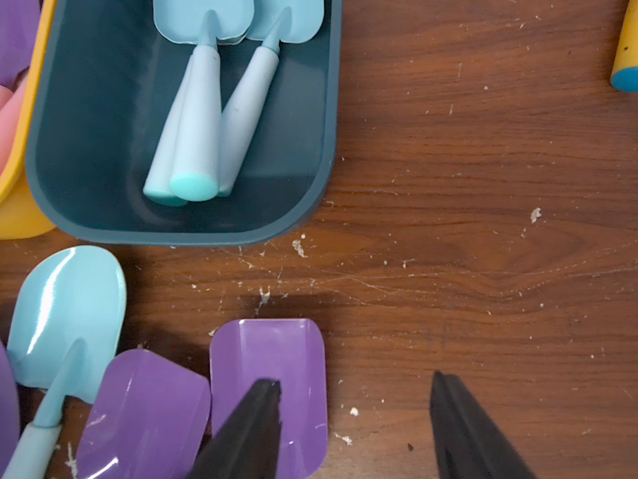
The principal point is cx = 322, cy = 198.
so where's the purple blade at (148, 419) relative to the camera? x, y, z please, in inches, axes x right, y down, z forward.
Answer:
-4.4, 4.7, 8.0
